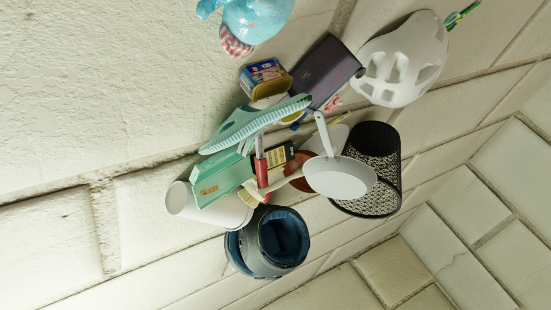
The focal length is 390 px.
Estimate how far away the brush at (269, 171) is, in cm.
112.9
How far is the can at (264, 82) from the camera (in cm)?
79.4
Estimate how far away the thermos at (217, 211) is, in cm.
101.8
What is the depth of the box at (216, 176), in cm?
95.0
